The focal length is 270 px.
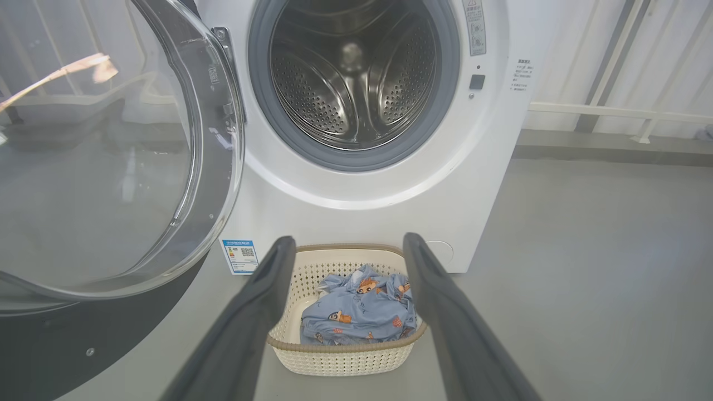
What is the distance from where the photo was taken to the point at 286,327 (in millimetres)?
523

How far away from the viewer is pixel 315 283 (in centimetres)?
59.1

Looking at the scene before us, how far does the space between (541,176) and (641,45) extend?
70.5 centimetres

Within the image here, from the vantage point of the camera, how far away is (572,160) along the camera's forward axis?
1.266 m

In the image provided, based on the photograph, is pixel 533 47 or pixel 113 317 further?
pixel 533 47

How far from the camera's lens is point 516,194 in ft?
3.307

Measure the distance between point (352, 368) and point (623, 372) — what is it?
1.662 feet

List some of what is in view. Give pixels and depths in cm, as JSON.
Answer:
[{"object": "basket", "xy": [339, 356], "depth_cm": 40.2}]

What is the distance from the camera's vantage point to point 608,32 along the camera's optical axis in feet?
3.677

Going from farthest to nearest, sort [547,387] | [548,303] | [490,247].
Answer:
[490,247]
[548,303]
[547,387]

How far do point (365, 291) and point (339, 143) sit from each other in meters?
0.287

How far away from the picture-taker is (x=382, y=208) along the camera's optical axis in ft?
1.776

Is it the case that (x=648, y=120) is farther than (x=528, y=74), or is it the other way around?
(x=648, y=120)

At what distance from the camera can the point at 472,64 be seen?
42.2 centimetres

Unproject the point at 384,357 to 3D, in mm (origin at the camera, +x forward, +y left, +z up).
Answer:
(420, -43, -247)

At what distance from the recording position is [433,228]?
57.7cm

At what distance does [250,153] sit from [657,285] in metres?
0.997

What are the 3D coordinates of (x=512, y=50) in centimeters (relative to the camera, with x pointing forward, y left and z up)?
(39.8, -23.0, 21.2)
